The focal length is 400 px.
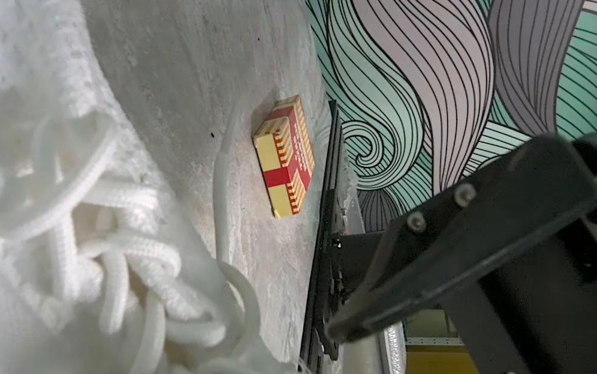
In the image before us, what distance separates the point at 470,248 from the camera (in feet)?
0.432

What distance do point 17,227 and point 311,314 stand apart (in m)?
0.350

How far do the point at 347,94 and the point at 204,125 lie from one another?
0.526 metres

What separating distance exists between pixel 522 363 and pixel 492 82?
2.016ft

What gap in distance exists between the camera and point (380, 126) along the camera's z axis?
29.66 inches

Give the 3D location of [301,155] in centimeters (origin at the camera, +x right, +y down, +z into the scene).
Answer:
(0.0, -2.4, 35.1)

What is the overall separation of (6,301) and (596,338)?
16.8 centimetres

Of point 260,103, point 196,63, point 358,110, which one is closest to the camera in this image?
point 196,63

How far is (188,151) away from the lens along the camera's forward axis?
0.205 metres

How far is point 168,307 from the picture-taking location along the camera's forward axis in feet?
0.312

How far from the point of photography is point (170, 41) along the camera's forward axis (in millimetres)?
201

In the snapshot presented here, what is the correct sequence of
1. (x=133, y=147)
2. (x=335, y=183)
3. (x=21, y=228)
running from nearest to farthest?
(x=21, y=228), (x=133, y=147), (x=335, y=183)

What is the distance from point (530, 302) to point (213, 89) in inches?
7.30

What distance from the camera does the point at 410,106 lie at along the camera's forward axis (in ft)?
2.391

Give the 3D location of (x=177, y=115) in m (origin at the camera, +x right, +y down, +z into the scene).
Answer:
(-0.062, -0.034, 0.198)

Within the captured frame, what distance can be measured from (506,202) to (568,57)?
64.6 centimetres

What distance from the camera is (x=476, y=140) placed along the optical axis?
754 mm

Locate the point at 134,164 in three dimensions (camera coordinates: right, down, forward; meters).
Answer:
(-0.041, -0.005, 0.094)

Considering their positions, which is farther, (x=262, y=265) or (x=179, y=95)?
(x=262, y=265)

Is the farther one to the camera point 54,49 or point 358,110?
point 358,110

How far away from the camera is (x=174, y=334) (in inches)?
3.67

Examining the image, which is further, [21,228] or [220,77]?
[220,77]

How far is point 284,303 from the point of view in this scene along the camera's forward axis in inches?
12.74
